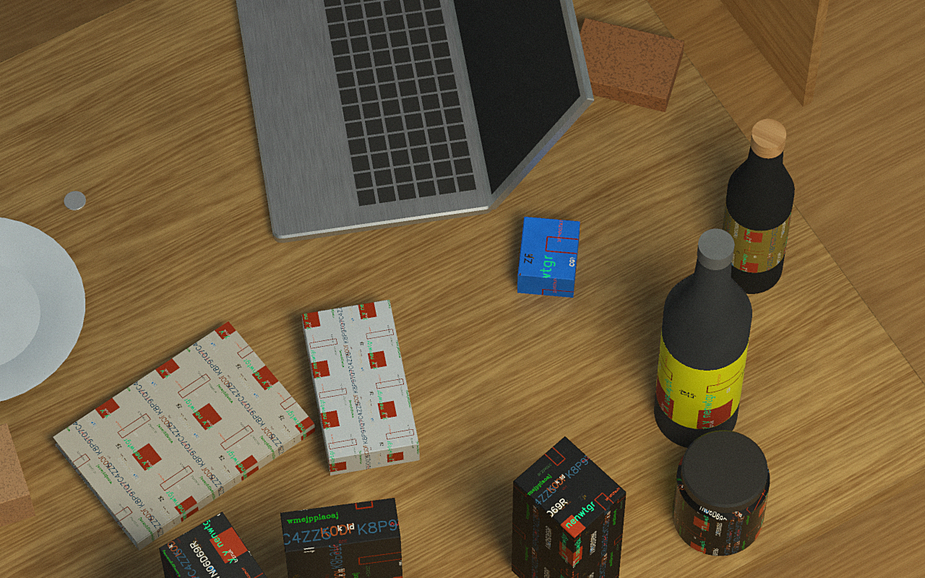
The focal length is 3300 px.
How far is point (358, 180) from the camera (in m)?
3.097
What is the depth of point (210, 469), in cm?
294.5
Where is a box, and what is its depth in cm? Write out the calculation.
Pixel: (360, 387)
Opposite edges: (345, 307), (376, 467)
Apparent span = √((376 − 345)² + (467 − 307)²) = 163 px
Actual span ≈ 15.5 cm
Distance = focal length × actual span ÷ apparent span = 3300 × 15.5 ÷ 163 = 313.8 cm
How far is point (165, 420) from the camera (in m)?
2.970
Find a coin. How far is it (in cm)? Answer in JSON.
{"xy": [74, 201], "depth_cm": 310.0}
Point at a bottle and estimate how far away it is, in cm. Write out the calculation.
Pixel: (759, 210)
Opposite edges: (726, 201), (791, 211)
Apparent span = √((791 − 726)² + (211 − 201)²) = 66 px
Actual span ≈ 5.9 cm
Distance = focal length × actual span ÷ apparent span = 3300 × 5.9 ÷ 66 = 295.0 cm
